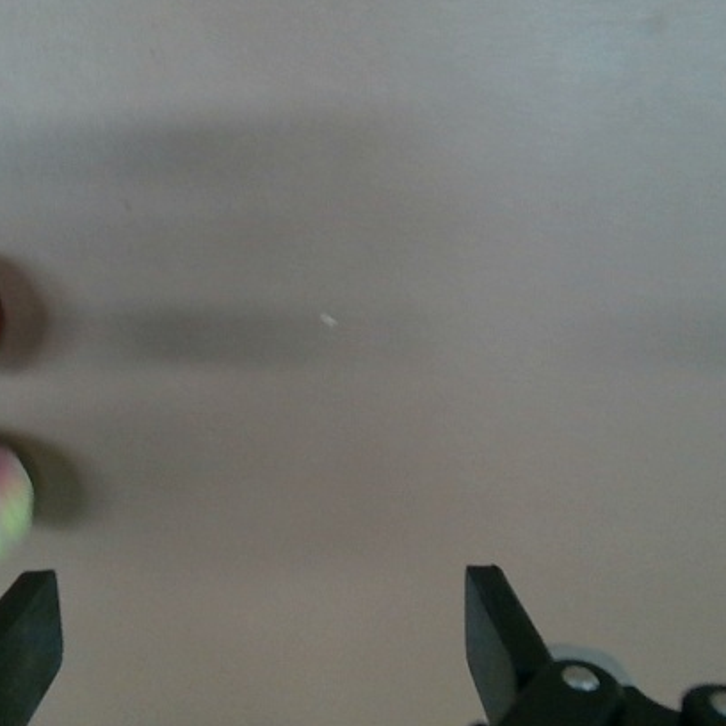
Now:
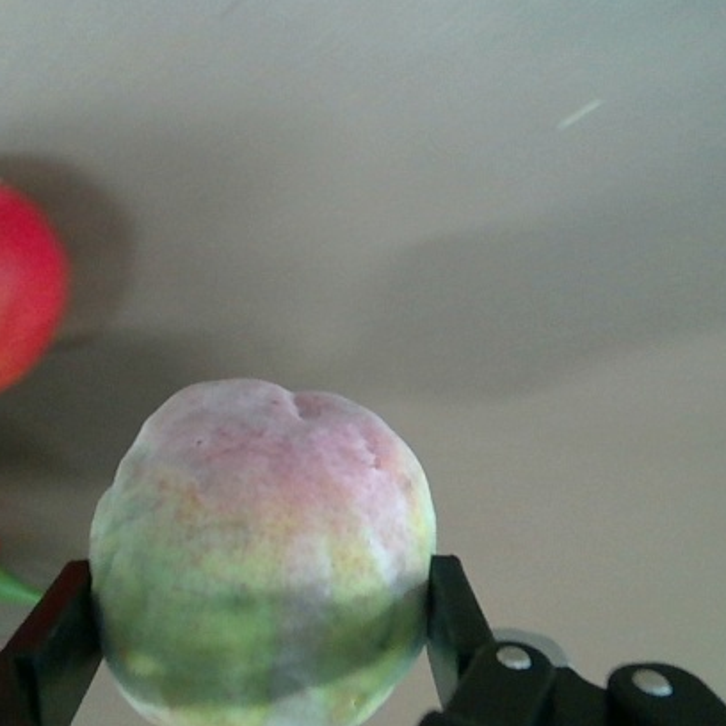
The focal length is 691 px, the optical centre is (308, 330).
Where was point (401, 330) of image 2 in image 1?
[200, 419]
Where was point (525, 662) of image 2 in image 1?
on the gripper
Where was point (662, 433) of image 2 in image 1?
[368, 535]
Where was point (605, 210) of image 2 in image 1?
[339, 379]
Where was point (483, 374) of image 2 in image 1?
[250, 462]
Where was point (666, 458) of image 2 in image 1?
[369, 553]
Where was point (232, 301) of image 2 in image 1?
[98, 373]
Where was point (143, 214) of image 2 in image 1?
[54, 307]
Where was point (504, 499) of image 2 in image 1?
[256, 550]
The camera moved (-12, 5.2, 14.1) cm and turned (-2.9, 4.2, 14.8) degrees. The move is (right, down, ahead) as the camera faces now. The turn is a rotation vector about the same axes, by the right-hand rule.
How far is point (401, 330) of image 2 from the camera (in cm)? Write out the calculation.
In image 1: (200, 419)
Lens distortion: small
Without the rotation = (200, 419) rotated by (2.9, -4.2, -14.8) degrees = (171, 416)
Shift in x = 171 - 401 = -230 px
Pixels from centre = 171 - 308 = -137 px
Depth = (focal length · move right - pixels from centre · move ahead) / shift = (691 · (-12) - (-137) · 14.1) / (-230) = (-8292 - (-1931.7)) / (-230) = -6360.3 / (-230) = 27.7 cm
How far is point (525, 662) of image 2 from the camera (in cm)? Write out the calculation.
In image 1: it moves with the camera, so can't triangulate
Estimated depth ≈ 10.7 cm
